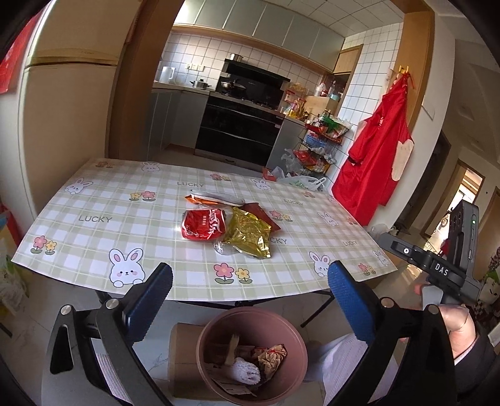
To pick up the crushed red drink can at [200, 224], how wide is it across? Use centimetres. 9.3 centimetres
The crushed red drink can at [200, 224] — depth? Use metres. 0.417 metres
